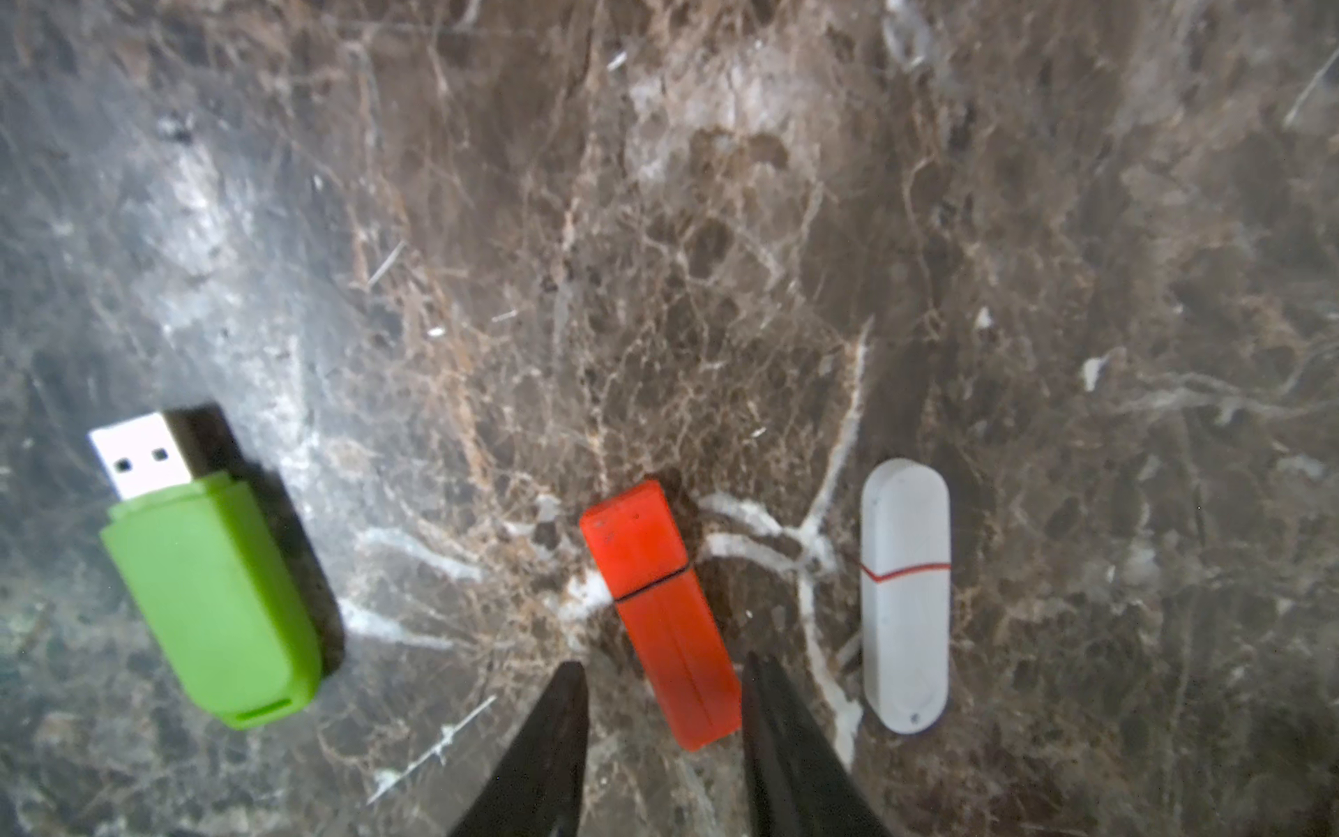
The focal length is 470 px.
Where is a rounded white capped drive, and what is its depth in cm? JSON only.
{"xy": [906, 595], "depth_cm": 10.1}
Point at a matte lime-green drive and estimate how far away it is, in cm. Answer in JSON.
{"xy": [209, 602], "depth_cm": 8.1}
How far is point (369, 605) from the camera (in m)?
0.093
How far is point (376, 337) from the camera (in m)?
0.085
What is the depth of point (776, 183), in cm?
9.0
